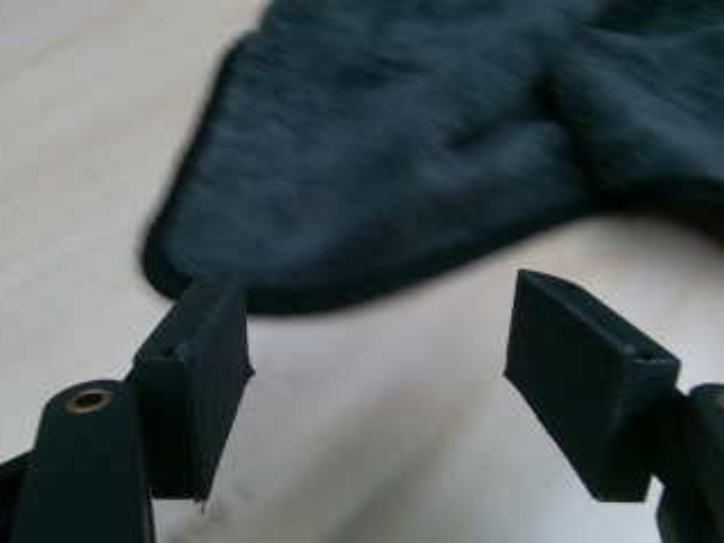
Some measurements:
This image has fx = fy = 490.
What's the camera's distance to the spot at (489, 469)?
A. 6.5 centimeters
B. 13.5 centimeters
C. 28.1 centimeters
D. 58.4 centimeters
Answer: B
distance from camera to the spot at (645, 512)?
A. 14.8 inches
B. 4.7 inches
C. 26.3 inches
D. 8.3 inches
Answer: B
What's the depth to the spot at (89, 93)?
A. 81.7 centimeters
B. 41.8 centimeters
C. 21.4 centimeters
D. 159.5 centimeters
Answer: C
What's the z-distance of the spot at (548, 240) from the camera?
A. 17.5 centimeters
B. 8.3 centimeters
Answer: A
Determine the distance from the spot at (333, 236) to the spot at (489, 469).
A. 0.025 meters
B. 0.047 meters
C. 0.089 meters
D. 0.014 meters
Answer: C
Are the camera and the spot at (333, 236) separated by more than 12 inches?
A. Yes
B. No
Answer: B
